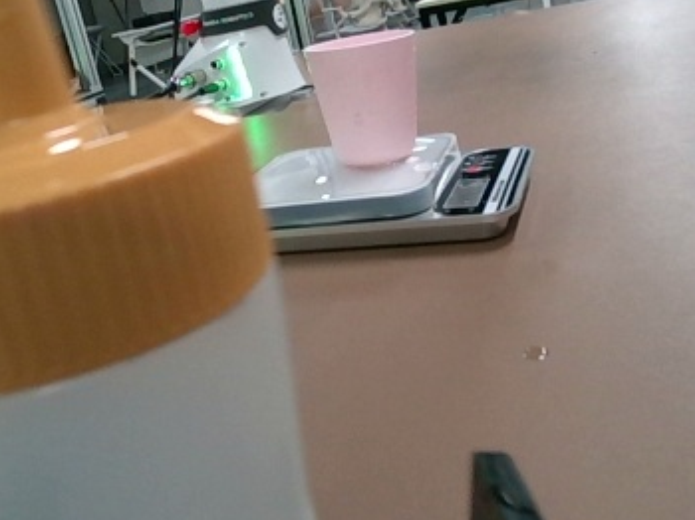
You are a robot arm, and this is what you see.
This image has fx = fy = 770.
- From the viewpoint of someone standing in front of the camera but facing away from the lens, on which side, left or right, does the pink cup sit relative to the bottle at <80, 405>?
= right
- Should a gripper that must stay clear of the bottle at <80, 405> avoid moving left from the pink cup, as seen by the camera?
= yes
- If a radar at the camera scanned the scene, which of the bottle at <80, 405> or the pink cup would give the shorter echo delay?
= the bottle
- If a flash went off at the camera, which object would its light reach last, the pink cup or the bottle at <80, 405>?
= the pink cup
